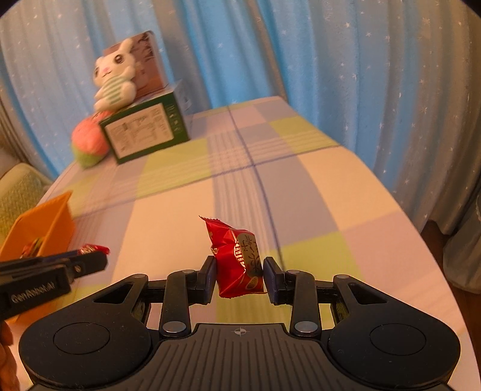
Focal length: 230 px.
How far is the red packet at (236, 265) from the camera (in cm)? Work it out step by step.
Actual size ≈ 4.6 cm
Opposite edges: (227, 225), (244, 294)
Size in the image = √((244 - 227)² + (294 - 225)²) = 71 px
Depth = focal length · actual size / size in the image = 230 · 4.6 / 71 = 14.9 cm
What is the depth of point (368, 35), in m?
0.486
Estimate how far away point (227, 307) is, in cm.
20.9
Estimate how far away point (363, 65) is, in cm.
56.2
